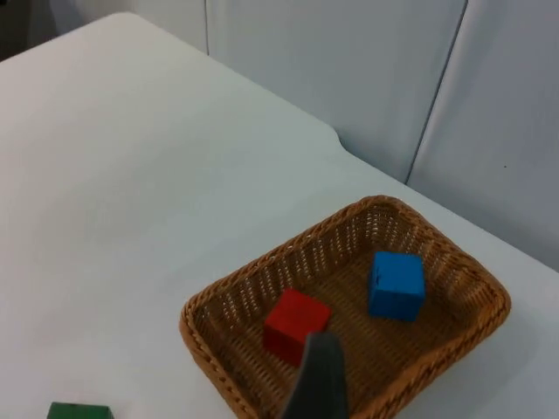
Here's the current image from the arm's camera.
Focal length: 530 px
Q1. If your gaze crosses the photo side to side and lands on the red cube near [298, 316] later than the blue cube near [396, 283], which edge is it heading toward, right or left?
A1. left

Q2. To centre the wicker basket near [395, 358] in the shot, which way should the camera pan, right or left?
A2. right

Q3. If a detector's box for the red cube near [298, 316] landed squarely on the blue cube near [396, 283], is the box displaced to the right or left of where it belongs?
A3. right

